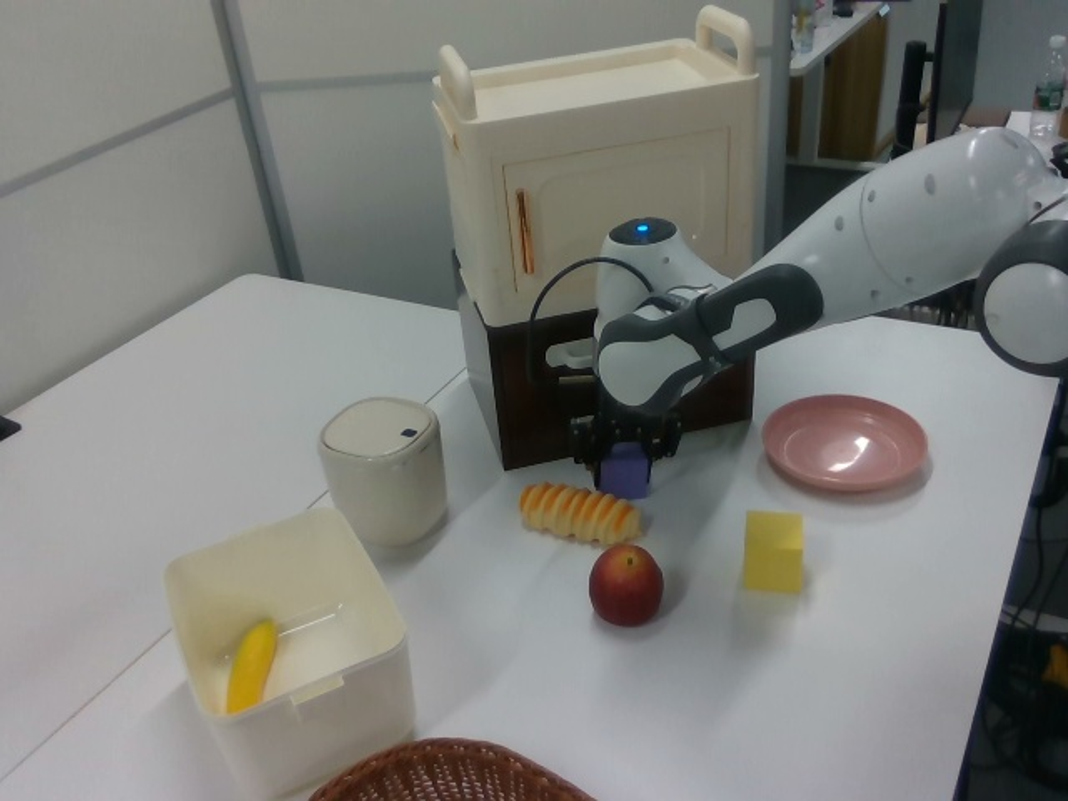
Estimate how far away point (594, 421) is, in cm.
117.9
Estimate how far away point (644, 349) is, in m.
0.933
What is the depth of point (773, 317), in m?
0.838
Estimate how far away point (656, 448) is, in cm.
122.8
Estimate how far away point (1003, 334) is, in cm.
66.9
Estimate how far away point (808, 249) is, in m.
0.818
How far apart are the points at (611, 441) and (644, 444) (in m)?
0.041
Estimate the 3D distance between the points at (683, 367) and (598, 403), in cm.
25.6
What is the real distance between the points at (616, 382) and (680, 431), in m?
0.258
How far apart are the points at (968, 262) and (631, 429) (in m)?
0.503
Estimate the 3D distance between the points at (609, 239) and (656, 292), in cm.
7.2
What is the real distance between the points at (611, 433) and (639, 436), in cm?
3.4
